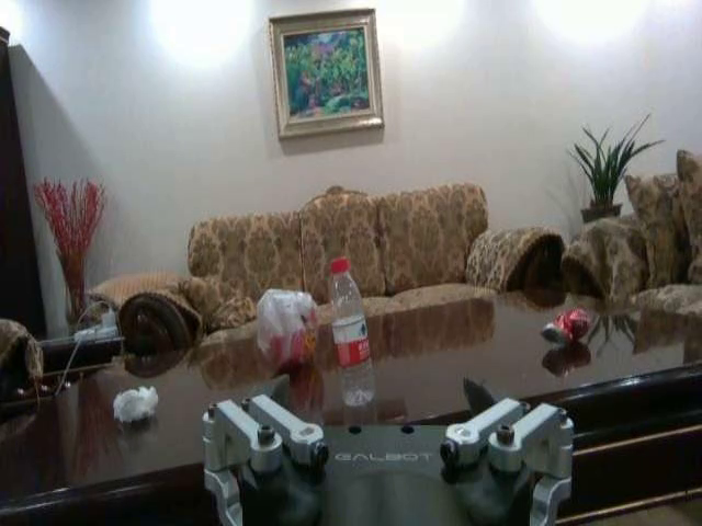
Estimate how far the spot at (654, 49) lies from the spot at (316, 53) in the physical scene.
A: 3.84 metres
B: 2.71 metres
B
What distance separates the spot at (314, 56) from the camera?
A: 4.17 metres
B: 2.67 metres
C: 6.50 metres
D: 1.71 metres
B
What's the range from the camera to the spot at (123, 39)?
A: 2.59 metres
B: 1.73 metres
A
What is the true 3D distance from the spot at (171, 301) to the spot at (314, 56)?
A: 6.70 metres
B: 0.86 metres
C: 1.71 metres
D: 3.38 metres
C
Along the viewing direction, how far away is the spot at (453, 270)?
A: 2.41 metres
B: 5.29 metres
A
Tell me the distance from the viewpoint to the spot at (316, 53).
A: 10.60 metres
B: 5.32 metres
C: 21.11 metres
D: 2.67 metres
D
